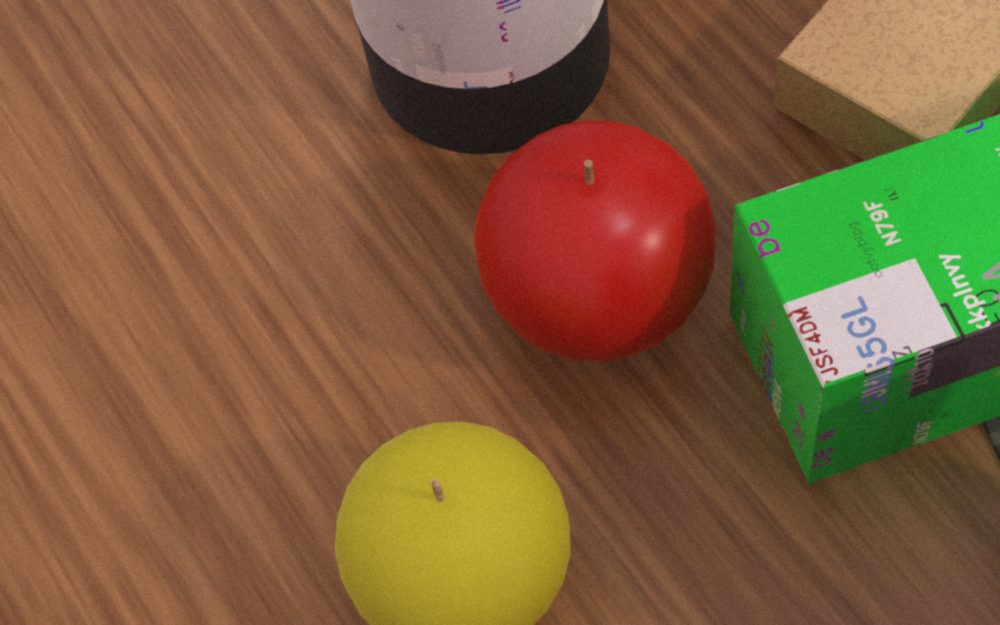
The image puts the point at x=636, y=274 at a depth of 21.2 inches.
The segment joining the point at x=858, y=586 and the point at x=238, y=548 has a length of 7.6 inches.
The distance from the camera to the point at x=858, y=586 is 21.6 inches.
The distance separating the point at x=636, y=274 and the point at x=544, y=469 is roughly 2.6 inches.
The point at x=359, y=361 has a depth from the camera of 23.7 inches.
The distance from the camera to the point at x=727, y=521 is 22.1 inches.
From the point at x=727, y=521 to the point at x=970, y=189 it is 5.0 inches.
